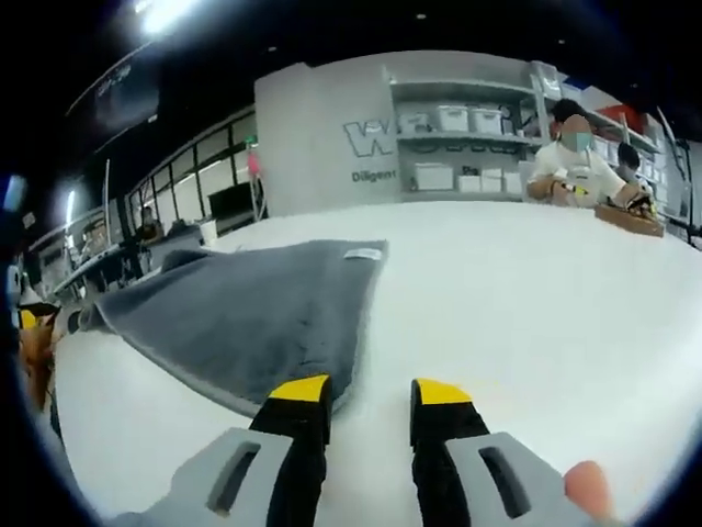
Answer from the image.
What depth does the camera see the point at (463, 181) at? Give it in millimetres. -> 2061 mm
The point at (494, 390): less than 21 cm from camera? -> yes
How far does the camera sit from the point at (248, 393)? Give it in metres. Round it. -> 0.12 m
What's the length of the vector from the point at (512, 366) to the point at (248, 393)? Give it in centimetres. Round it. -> 17 cm
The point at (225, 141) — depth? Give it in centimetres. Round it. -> 297 cm
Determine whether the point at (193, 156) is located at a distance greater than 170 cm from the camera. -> yes
